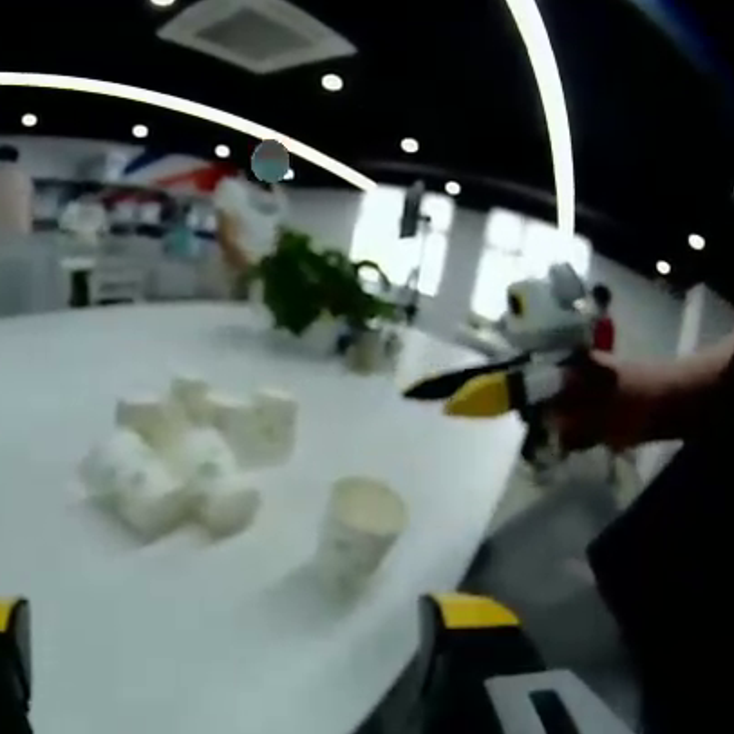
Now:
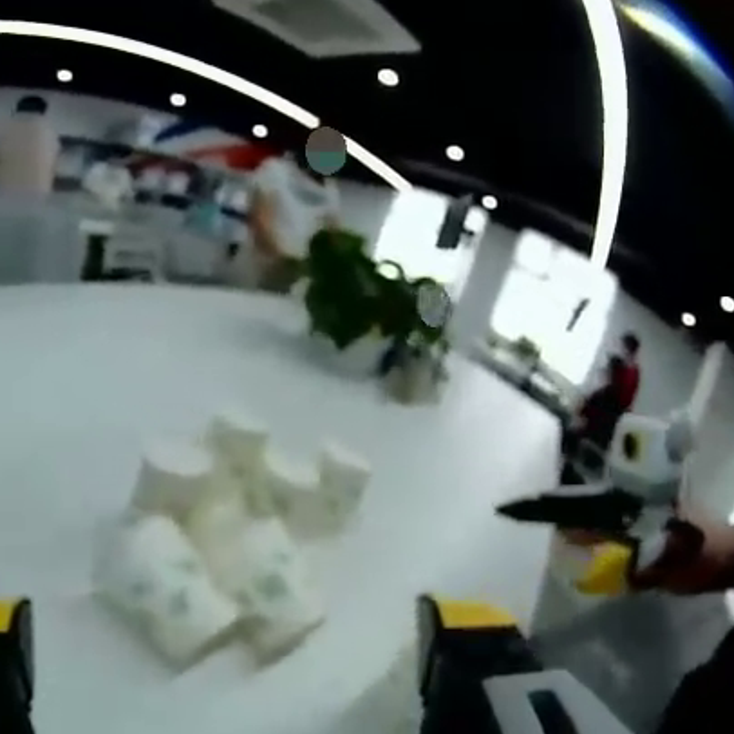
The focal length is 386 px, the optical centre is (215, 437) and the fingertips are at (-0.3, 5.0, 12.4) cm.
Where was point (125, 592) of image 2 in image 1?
[101, 482]
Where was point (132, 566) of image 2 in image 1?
[105, 461]
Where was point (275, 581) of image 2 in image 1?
[216, 467]
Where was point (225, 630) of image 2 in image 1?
[175, 497]
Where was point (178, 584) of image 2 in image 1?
[138, 467]
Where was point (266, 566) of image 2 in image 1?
[209, 458]
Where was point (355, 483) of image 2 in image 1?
[287, 413]
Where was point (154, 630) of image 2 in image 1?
[121, 505]
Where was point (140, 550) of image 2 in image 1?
[110, 450]
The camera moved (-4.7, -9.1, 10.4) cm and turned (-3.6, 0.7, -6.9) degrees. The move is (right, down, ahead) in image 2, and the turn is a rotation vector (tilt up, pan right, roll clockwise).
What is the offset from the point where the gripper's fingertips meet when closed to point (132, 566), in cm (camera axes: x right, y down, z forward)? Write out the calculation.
Same point in image 1: (105, 461)
Lens distortion: small
Corrected for the turn = (105, 461) rotated by (3.6, -0.7, 6.9) degrees = (99, 423)
Shift in y = 423 − 566 = -143 px
Pixels from centre = 423 − 437 = -14 px
Depth = (focal length × move down − pixels from centre × move ahead) ÷ shift = (386 × (-9.1) − (-14) × 10.4) ÷ (-143) = (-3512.6 − (-145.6)) ÷ (-143) = -3367 ÷ (-143) = 23.5 cm
Right of the camera ≈ -5.3 cm
Down from the camera ≈ 8.3 cm
Offset = (right, down, depth) − fingertips = (-5.3, 8.3, 23.5) − (-0.3, 5.0, 12.4) = (-5.0, 3.3, 11.1) cm
If I closed now, would that point be between the fingertips? no
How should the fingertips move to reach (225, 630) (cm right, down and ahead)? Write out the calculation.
Same point in image 1: (175, 497)
Lens distortion: too large to triangulate
Depth by eye ≈ 21.5 cm
Right of the camera ≈ 0.6 cm
Down from the camera ≈ 11.8 cm
Offset = (right, down, depth) − fingertips = (0.6, 11.8, 21.5) − (-0.3, 5.0, 12.4) = (0.9, 6.8, 9.1) cm
If I closed now, would that point be between the fingertips? no
